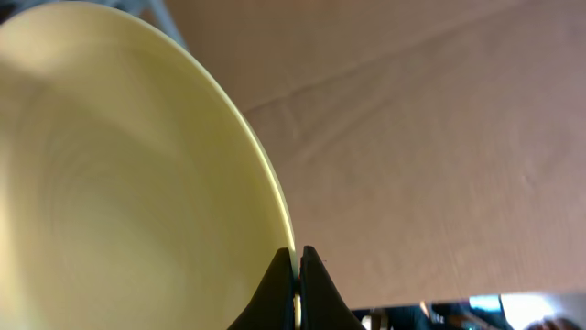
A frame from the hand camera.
<question>Does the spot at (526, 58) appear deeper in the image than the plate near (120, 165)? (Y/N)</question>
<answer>Y</answer>
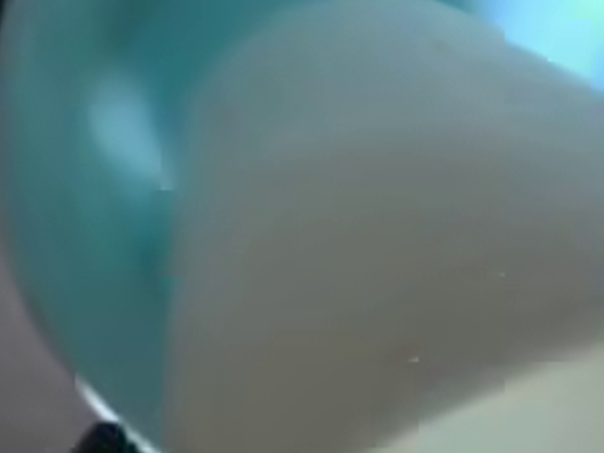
<question>Does the spot at (151, 113) appear deeper in the image than the spot at (55, 277)? (Y/N)</question>
<answer>Y</answer>
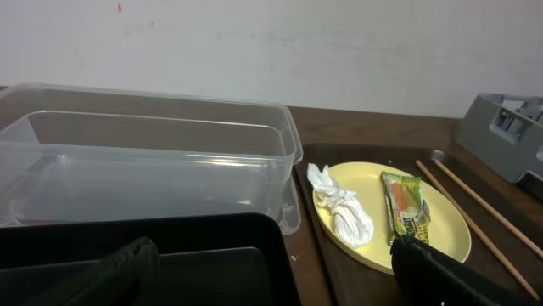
<question>Does the tub near (153, 161) appear deeper in the image than the spot at (182, 36)? (Y/N)</question>
<answer>N</answer>
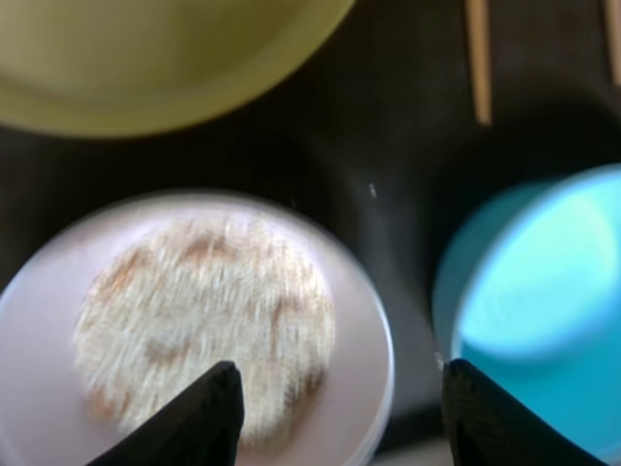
<question>Does the light blue bowl near (594, 298) appear deeper in the image than the white bowl near (366, 350)? (Y/N)</question>
<answer>Y</answer>
